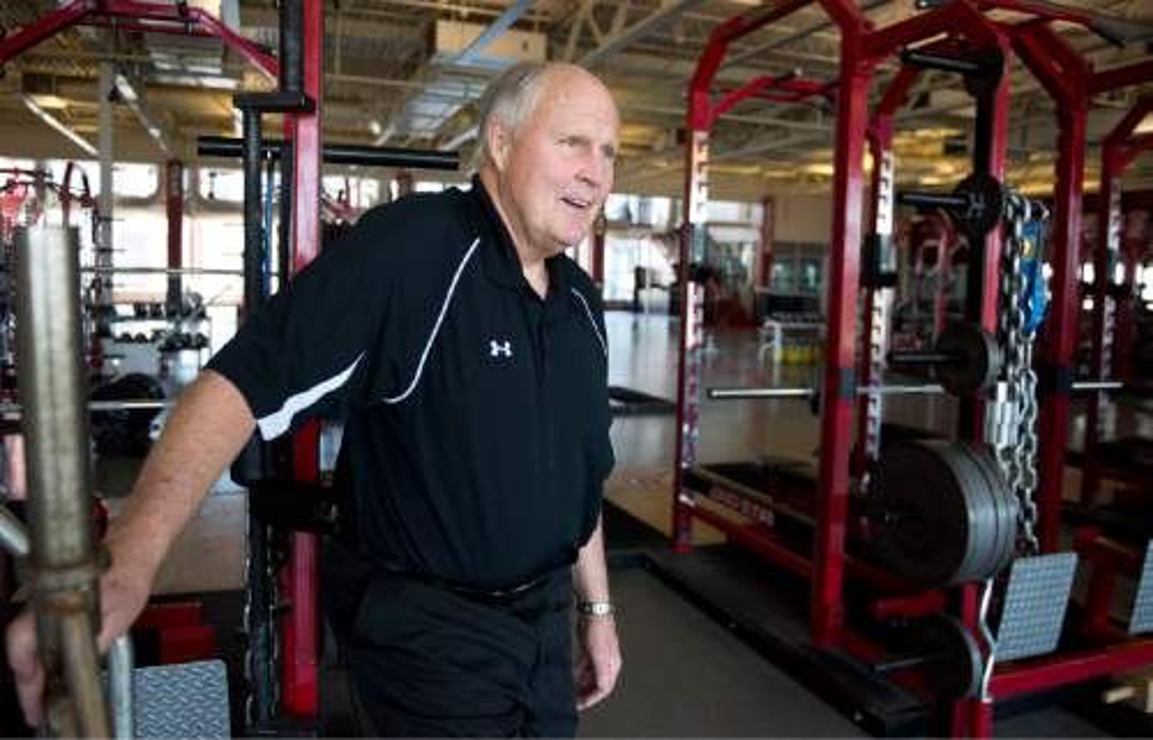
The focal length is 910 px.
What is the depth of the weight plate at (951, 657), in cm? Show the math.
Opposite edges: (934, 614), (962, 698)
Actual size ≈ 21.0 cm
Size in pixels = sqrt((962 - 934)^2 + (698 - 614)^2) = 89 px
Distance from the camera = focal length * actual size / size in pixels = 910 * 21.0 / 89 = 214.7 cm
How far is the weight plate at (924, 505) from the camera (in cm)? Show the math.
Opposite edges: (920, 441), (920, 584)
Actual size ≈ 33.6 cm
Size in pixels = 584 - 441 = 143 px
Distance from the camera = focal length * actual size / size in pixels = 910 * 33.6 / 143 = 213.8 cm
